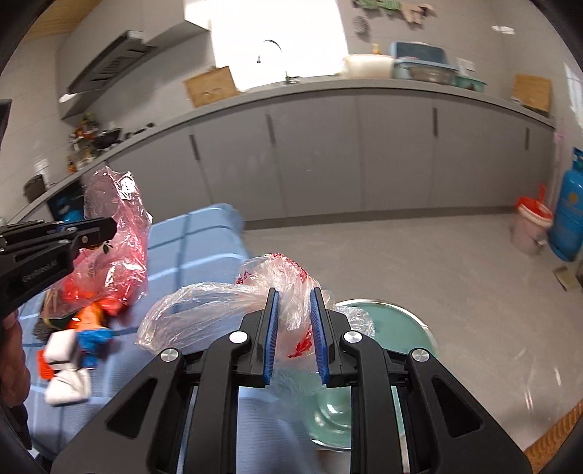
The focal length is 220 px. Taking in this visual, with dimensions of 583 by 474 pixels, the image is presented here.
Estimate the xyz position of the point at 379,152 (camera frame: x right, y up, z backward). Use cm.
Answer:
(43.3, 43.1, -99.1)

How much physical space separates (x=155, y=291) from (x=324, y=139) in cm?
97.3

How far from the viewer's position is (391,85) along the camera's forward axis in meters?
0.778

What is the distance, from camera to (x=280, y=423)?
0.145 metres

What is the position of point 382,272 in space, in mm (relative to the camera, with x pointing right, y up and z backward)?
(390, -139, -912)

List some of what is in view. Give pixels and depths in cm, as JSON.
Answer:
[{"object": "round teal bin", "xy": [394, 321], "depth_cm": 30.9}, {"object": "blue checked table", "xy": [190, 252], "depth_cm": 34.8}]

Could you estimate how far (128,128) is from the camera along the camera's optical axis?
1518 millimetres

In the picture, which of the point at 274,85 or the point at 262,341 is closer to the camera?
the point at 262,341

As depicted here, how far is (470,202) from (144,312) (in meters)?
1.565

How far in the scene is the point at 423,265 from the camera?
2.907ft

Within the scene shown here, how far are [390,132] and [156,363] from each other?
1.156 meters

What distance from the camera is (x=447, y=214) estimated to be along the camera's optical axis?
1.123 m

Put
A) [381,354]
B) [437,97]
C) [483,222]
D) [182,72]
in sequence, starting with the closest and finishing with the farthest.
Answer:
[381,354]
[437,97]
[483,222]
[182,72]

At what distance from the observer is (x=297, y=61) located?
3.965 feet

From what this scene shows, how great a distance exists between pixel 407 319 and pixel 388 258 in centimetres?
74.5

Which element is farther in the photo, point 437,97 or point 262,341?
point 437,97

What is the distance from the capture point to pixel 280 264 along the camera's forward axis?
0.476ft

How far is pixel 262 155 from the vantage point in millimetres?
1074
